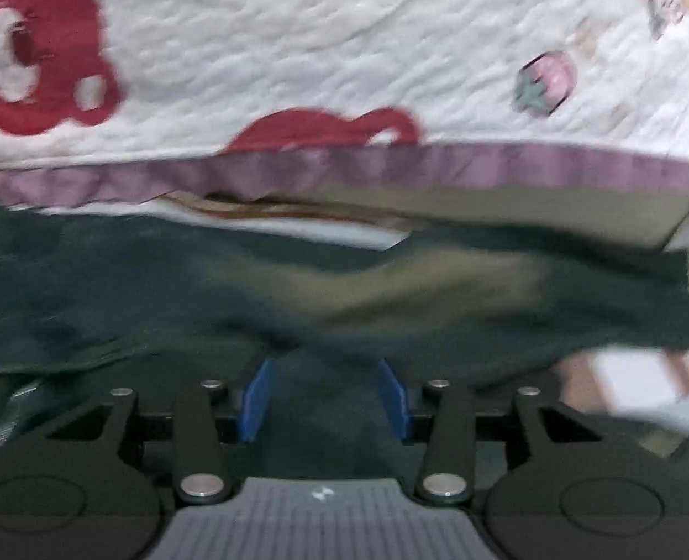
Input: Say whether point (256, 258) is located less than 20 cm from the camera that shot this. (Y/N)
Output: N.
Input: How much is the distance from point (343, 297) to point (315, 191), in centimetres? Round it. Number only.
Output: 15
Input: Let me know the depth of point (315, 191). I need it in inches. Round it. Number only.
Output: 17
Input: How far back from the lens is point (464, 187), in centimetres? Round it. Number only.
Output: 45
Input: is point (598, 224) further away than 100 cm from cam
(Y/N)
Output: N.
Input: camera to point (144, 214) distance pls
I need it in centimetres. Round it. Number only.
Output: 37
